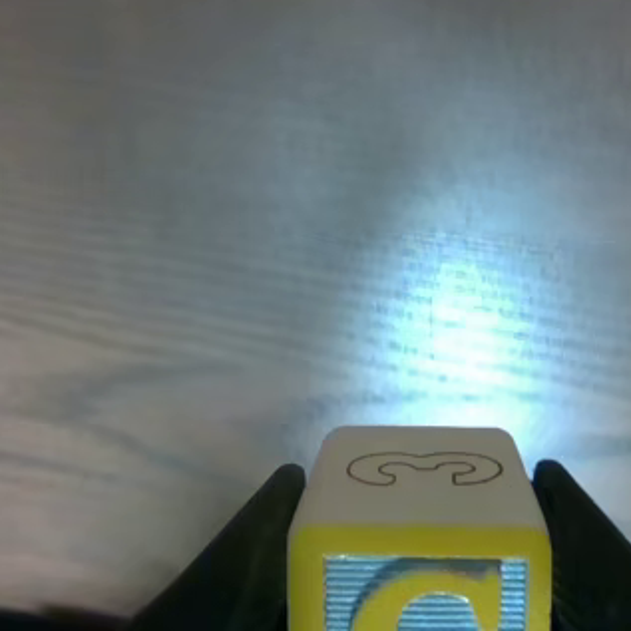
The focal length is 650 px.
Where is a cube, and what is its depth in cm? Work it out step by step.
Pixel: (417, 542)
Edge pixels: (291, 528), (546, 528)
Apparent span = 546 − 291 = 255 px
Actual span ≈ 2.9 cm
Distance from the camera = focal length × actual span ÷ apparent span = 650 × 2.9 ÷ 255 = 7.4 cm
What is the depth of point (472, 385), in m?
0.247
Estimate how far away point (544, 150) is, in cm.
19.9
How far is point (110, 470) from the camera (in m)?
0.289
